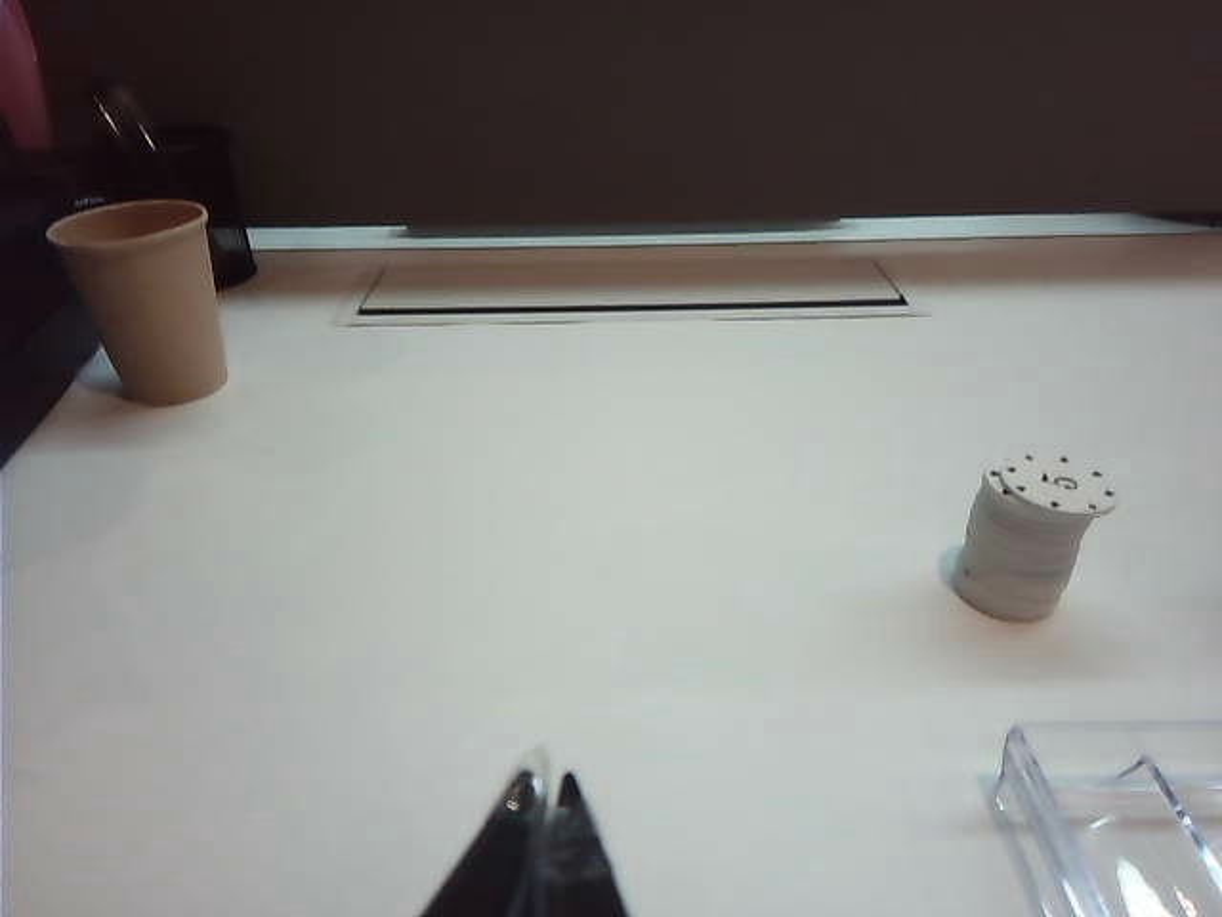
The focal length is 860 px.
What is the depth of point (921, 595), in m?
0.337
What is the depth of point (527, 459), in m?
0.426
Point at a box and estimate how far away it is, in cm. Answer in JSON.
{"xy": [1117, 824], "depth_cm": 25.0}
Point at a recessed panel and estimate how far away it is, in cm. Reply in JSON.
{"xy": [631, 287], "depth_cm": 62.3}
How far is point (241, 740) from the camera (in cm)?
28.2
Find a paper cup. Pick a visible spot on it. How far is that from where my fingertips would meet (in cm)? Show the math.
Where the fingertips would meet: pixel (542, 808), depth ≈ 9.5 cm
Paper cup: pixel (140, 298), depth ≈ 44.2 cm
Forward = object depth - fingertip depth = 44.2 - 9.5 = 34.7 cm
Right of the fingertips ≈ -23.7 cm
Down from the fingertips ≈ -12.0 cm
Distance = √(forward² + right² + down²) = √(34.7² + (-23.7)² + (-12.0)²) = 43.7 cm
